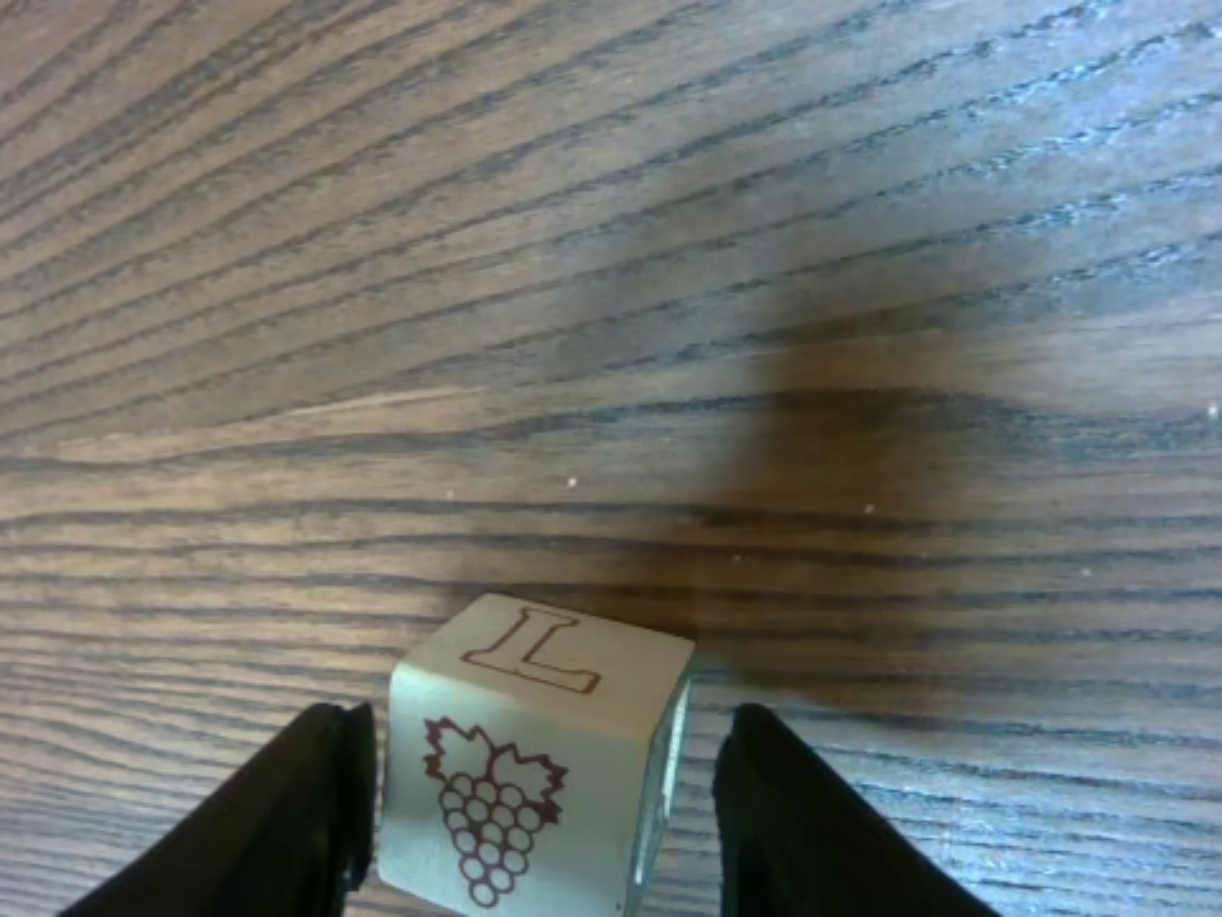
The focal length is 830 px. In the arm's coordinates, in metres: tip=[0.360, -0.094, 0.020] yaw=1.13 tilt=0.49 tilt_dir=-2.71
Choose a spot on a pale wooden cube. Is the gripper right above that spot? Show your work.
Pale wooden cube: at (540, 691)
Going straight down, the gripper lands at: (508, 754)
Offset right in the picture: about 0.003 m
Offset up in the picture: about 0.007 m
Picture right, in the arm's axes = (cos(yaw), sin(yaw)) = (cos(1.13), sin(1.13)) = (0.427, 0.904)
Picture up, in the arm's axes = (-sin(yaw), cos(yaw)) = (-0.904, 0.427)
Move = offset right * picture right + offset up * picture up = 0.003 * (0.427, 0.904) + 0.007 * (-0.904, 0.427) = (-0.005, 0.006) m
New position = tip + move = (0.360, -0.094) + (-0.005, 0.006) = (0.355, -0.088) m
Length of the move = sqrt((-0.005)^2 + 0.006^2) = 0.008 m
Lined up (within 0.02 m)? 0.008 < 0.02, so yes
